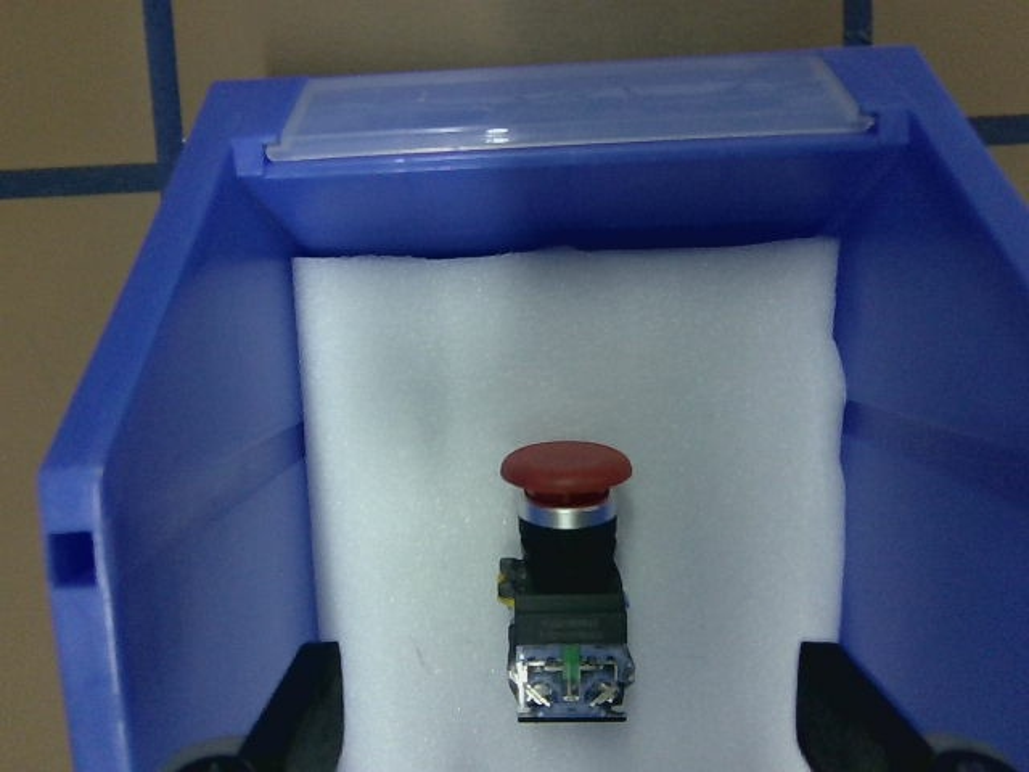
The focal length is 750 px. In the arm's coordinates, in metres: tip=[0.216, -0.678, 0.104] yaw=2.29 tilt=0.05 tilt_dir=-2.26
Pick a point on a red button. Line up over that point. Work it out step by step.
Red button: at (566, 473)
Where the gripper would land: (565, 576)
Offset right in the image ≈ 0.001 m
Offset up in the image ≈ 0.030 m
Image right, in the arm's axes = (cos(yaw), sin(yaw)) = (cos(2.29), sin(2.29)) = (-0.659, 0.752)
Image up, in the arm's axes = (-sin(yaw), cos(yaw)) = (-0.752, -0.659)
Move = offset right × image right + offset up × image up = 0.001 × (-0.659, 0.752) + 0.030 × (-0.752, -0.659) = (-0.023, -0.019) m
Goal = tip + move = (0.216, -0.678) + (-0.023, -0.019) = (0.193, -0.697) m
Length of the move = √((-0.023)² + (-0.019)²) = 0.030 m
Lined up already (within 0.02 m)? 0.030 ≥ 0.02, so no
